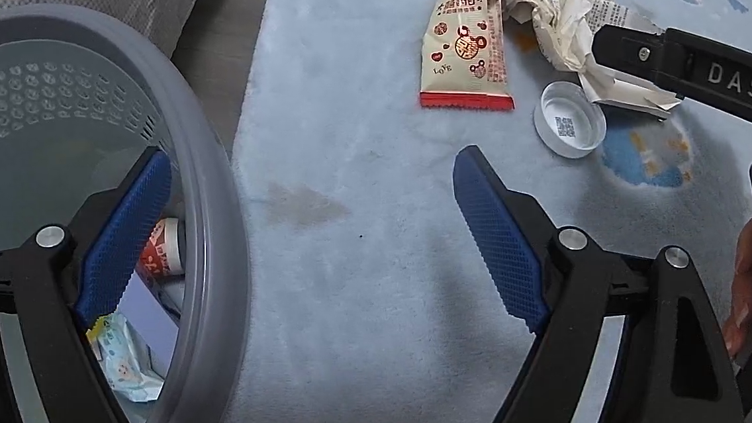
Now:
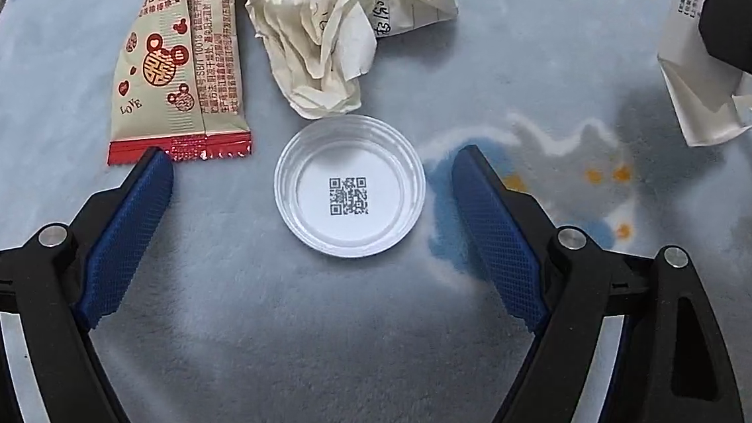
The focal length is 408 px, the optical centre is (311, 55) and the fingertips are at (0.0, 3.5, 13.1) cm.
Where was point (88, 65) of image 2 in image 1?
[388, 35]
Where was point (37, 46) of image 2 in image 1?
[335, 10]
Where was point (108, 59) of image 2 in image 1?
[403, 35]
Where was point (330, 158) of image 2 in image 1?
[555, 106]
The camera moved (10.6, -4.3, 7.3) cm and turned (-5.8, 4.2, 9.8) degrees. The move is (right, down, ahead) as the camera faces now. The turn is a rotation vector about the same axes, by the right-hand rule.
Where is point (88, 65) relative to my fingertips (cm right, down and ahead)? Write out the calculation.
Match in image 1: (388, 35)
Lens distortion: too large to triangulate
Depth ≈ 13.8 cm
Right of the camera ≈ -8.5 cm
Down from the camera ≈ 0.4 cm
From the fingertips = (right, down, depth) − fingertips = (-8.5, 0.4, 13.8) − (0.0, 3.5, 13.1) = (-8.5, -3.1, 0.7) cm
Would the fingertips close on that exact spot? no
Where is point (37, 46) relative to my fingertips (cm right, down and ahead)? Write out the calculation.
Match in image 1: (335, 10)
Lens distortion: too large to triangulate
Depth ≈ 14.4 cm
Right of the camera ≈ -11.6 cm
Down from the camera ≈ -0.4 cm
From the fingertips = (right, down, depth) − fingertips = (-11.6, -0.4, 14.4) − (0.0, 3.5, 13.1) = (-11.6, -3.9, 1.3) cm
Would the fingertips close on that exact spot? no
